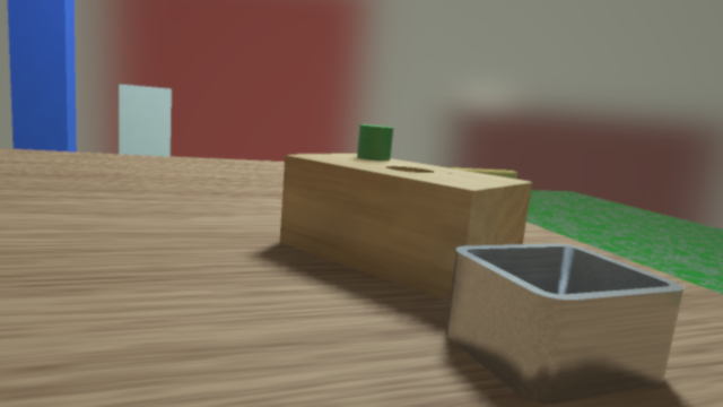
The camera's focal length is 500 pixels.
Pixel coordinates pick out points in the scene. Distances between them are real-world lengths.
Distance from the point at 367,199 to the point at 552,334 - 0.165m
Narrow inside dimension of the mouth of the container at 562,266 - 0.062m
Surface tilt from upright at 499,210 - 0°
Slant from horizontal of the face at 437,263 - 90°
